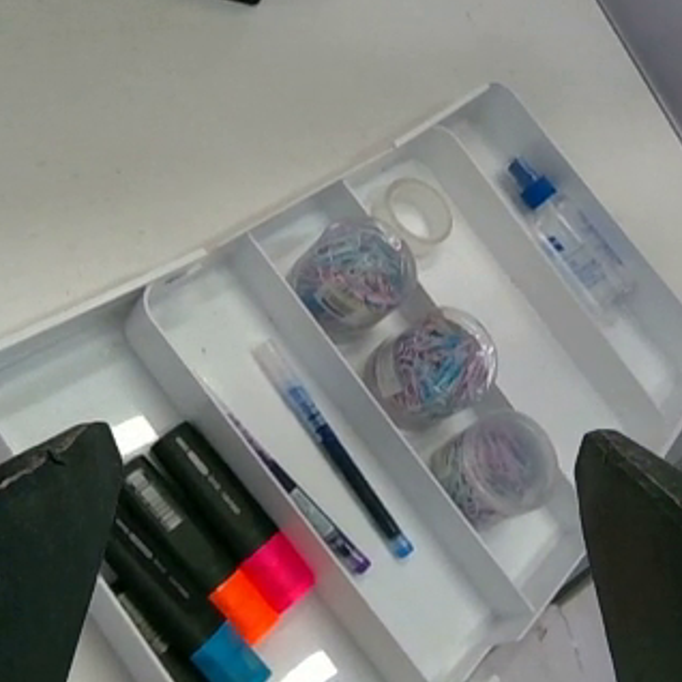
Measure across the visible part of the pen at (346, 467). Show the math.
Physical span ≈ 13.9 cm
Opposite edges: (262, 346), (407, 554)
Span in pixels = √((407 - 262)² + (554 - 346)²) = 254 px
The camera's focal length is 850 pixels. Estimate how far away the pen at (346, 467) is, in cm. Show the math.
Depth = focal length × physical span / span in pixels = 850 × 13.9 / 254 = 46.5 cm
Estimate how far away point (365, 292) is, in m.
0.459
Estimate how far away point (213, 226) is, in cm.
48.8
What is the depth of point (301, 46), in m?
0.578
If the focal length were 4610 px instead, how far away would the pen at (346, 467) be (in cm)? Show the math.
Depth = focal length × physical span / span in pixels = 4610 × 13.9 / 254 = 252.3 cm
